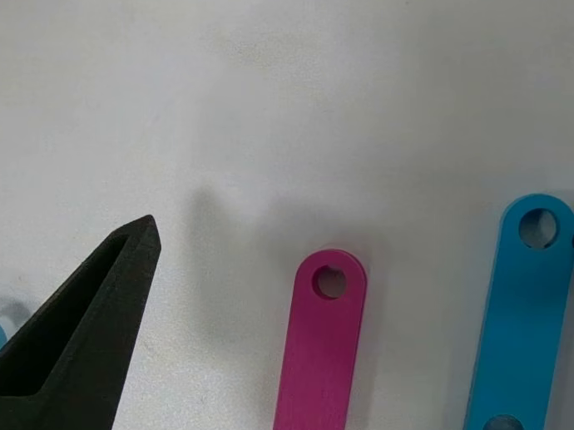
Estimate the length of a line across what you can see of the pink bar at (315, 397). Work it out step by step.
Physical size ≈ 1.8 cm
Opposite edges: (279, 392), (348, 402)
Size in the image = √((348 − 279)² + (402 − 392)²) = 70 px
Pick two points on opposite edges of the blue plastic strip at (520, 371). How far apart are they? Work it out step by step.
Physical size ≈ 1.8 cm
Opposite edges: (477, 363), (552, 377)
Size in the image = √((552 − 477)² + (377 − 363)²) = 76 px
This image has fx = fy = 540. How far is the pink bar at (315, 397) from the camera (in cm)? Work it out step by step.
Depth = focal length × physical size / size in the image = 540 × 1.8 / 70 = 13.9 cm
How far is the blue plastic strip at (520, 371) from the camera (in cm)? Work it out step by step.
Depth = focal length × physical size / size in the image = 540 × 1.8 / 76 = 12.8 cm
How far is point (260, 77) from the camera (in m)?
0.15
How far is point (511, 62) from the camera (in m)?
0.14
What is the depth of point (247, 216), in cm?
14.8
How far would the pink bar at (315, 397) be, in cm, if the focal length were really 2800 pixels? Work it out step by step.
Depth = focal length × physical size / size in the image = 2800 × 1.8 / 70 = 72.0 cm
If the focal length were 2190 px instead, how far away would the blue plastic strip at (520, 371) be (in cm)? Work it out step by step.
Depth = focal length × physical size / size in the image = 2190 × 1.8 / 76 = 51.9 cm
